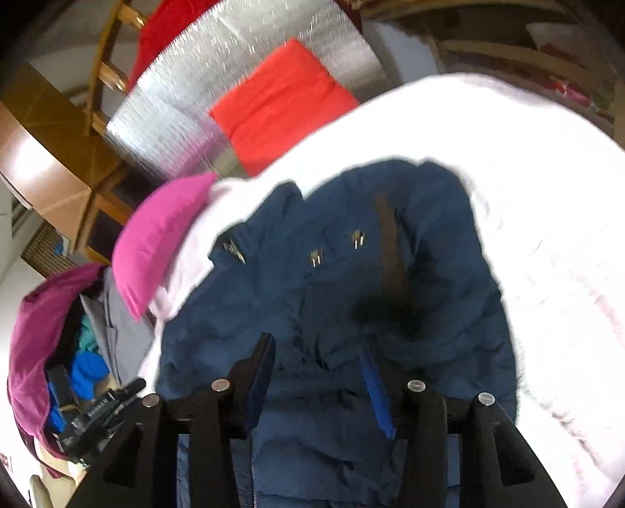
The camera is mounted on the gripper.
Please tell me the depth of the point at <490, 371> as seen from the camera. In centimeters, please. 10.6 cm
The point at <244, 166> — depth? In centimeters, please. 68.2 cm
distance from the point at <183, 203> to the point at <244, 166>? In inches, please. 10.2 in
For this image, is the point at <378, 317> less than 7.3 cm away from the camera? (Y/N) N
